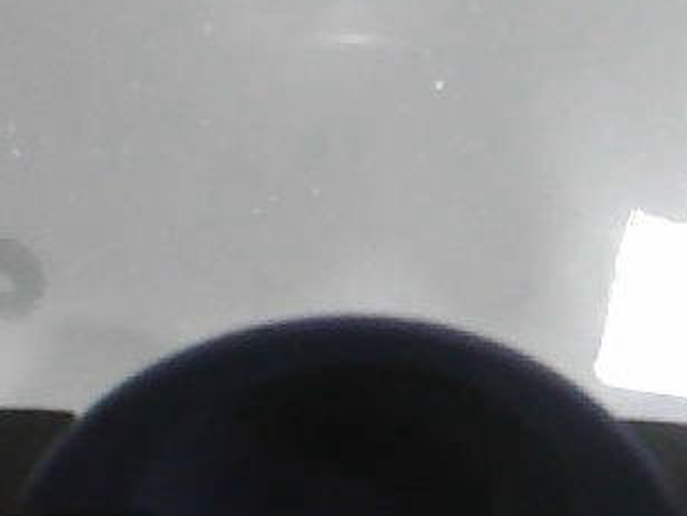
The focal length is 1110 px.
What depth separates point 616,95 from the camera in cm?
13.3

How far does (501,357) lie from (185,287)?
0.062m

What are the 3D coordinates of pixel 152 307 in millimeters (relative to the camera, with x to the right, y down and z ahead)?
(-25, 6, 142)

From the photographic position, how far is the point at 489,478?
9.5 cm

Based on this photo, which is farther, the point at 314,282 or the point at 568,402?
the point at 314,282

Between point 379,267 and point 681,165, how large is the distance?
0.039 metres

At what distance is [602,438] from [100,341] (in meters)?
0.074

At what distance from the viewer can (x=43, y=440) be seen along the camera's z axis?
0.337ft

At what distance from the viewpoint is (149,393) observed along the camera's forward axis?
90mm

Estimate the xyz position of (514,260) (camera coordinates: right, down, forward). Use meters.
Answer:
(0.022, 0.000, 0.141)

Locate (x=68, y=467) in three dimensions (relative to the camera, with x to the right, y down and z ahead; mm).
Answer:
(-23, 17, 92)

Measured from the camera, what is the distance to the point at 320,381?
0.093m

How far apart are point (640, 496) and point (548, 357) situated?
5.5 cm

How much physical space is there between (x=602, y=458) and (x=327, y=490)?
0.078ft

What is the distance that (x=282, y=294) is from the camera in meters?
0.142

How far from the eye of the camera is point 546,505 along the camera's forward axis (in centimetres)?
9.5

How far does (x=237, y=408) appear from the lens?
0.093m

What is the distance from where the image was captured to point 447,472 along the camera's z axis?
0.096 meters
